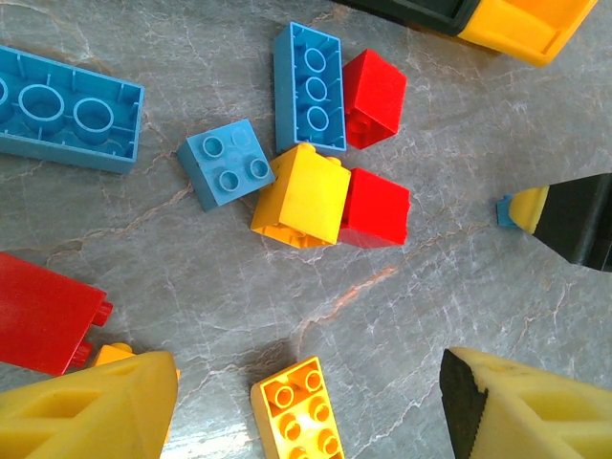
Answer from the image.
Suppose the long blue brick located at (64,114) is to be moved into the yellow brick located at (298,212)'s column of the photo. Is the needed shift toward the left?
no
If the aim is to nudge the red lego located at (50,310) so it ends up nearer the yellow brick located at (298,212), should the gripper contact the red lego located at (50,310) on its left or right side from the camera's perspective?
left
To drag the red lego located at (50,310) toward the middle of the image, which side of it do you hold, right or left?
right
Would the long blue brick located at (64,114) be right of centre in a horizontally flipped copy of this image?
yes
